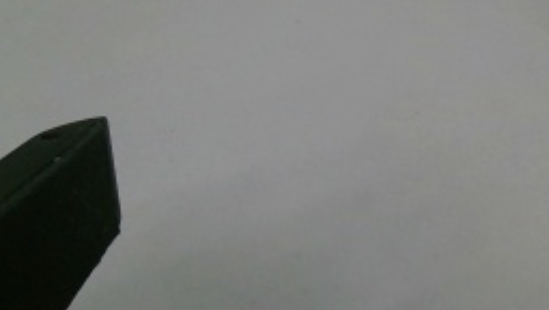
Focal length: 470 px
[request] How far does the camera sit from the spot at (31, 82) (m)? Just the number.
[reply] 0.203
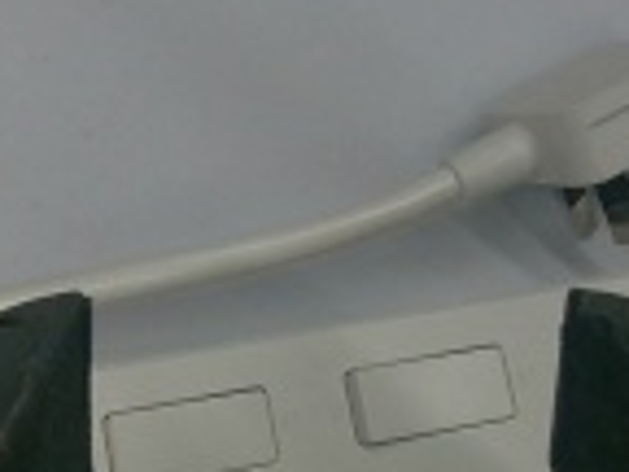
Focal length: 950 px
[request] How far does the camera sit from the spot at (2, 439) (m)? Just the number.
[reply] 0.069
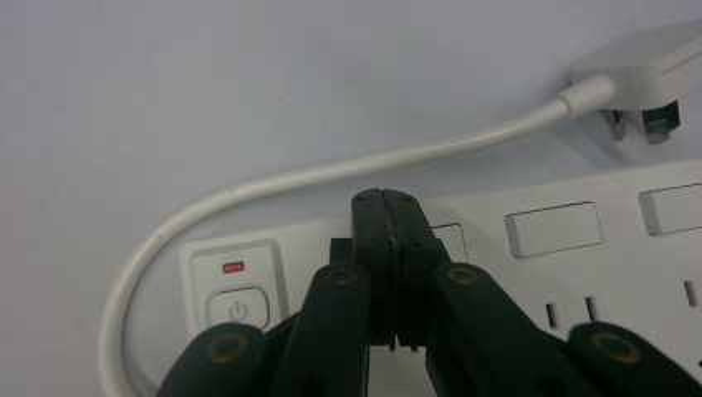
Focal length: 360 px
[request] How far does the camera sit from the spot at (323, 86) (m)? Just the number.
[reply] 0.147
